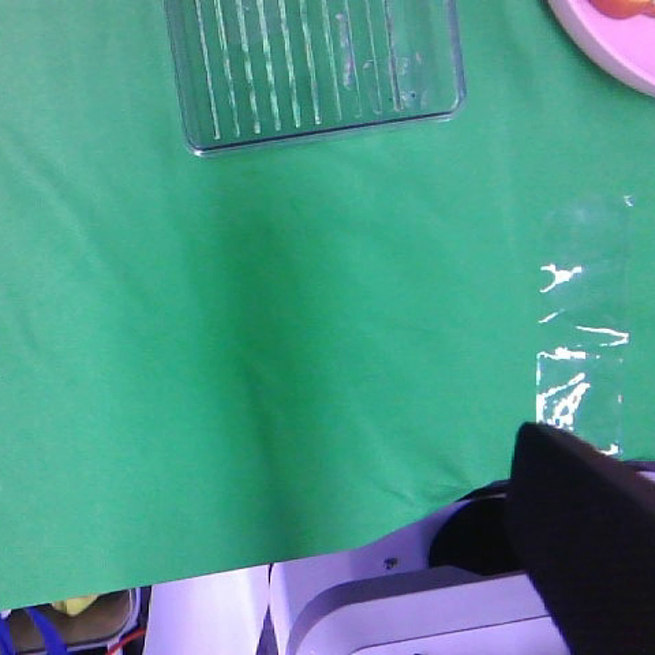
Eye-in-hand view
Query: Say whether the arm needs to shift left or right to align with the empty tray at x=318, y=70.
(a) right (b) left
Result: (a) right
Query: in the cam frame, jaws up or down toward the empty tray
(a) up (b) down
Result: (a) up
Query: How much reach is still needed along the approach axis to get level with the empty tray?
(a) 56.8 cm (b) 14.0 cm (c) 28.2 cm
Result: (c) 28.2 cm
